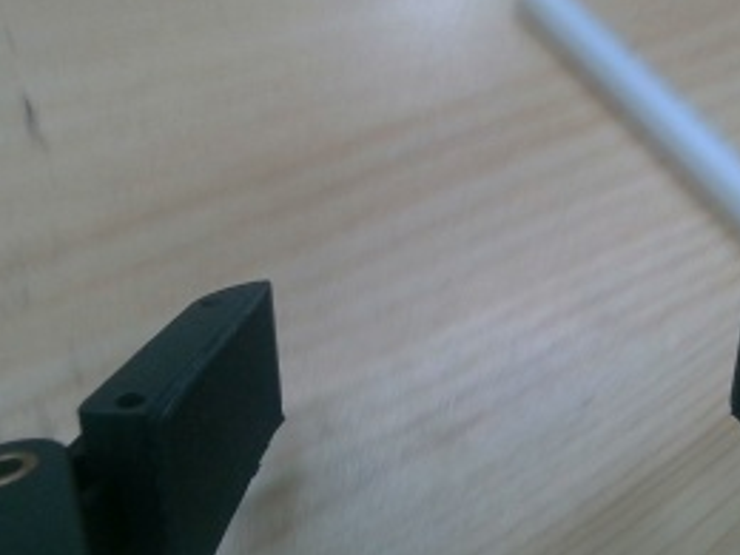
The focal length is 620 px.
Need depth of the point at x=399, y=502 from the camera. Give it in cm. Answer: ~14.6 cm
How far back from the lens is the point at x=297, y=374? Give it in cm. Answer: ~16.0 cm
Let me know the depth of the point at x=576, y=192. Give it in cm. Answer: ~18.6 cm
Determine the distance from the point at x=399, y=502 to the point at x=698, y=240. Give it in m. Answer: ~0.120 m
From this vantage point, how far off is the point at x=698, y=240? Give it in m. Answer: ~0.181 m
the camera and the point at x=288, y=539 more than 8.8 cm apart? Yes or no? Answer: Yes
